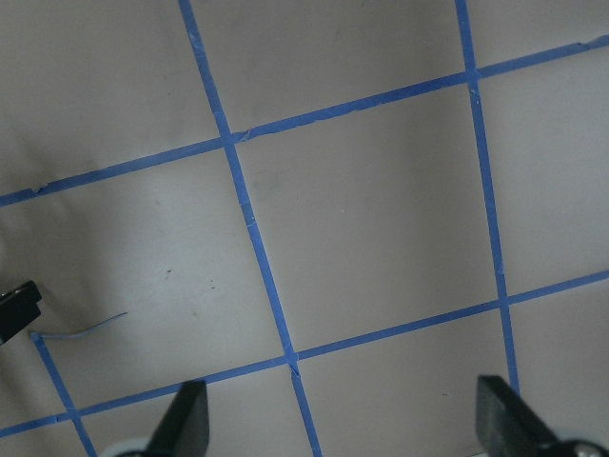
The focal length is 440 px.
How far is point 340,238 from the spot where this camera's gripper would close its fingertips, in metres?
0.295

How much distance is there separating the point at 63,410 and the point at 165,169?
0.960 ft

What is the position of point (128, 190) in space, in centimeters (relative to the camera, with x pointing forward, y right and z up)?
(42.4, -17.0, 3.6)

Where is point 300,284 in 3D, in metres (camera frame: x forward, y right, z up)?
(0.461, -0.007, -0.058)

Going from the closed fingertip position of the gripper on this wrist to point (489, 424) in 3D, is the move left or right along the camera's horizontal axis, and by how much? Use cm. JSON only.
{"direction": "right", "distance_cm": 4.4}

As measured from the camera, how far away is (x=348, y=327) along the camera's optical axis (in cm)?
47.7

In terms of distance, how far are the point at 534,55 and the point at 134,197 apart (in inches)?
15.87

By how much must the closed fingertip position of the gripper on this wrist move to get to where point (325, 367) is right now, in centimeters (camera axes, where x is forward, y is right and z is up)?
(32.8, 1.0, -9.6)

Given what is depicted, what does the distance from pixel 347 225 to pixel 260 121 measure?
133 millimetres

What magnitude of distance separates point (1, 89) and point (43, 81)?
0.038 meters

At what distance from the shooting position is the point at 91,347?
1.522ft

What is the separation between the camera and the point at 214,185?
16.85 inches

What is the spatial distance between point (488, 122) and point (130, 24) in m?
0.342

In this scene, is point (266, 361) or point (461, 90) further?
point (266, 361)

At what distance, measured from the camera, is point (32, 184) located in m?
0.416

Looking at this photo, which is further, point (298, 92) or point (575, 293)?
point (575, 293)

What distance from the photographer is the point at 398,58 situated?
40.9 centimetres

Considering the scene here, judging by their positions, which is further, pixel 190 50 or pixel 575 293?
pixel 575 293

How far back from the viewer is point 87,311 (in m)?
0.453

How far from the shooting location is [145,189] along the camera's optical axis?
0.425 metres

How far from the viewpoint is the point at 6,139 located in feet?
1.327

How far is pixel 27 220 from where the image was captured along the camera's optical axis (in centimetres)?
42.5

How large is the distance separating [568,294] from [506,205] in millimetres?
131

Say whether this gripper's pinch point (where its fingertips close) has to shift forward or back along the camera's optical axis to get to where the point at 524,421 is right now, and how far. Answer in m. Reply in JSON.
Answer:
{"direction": "back", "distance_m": 0.045}

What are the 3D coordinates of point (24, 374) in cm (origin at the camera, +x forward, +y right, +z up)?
(46.7, -29.9, -15.5)
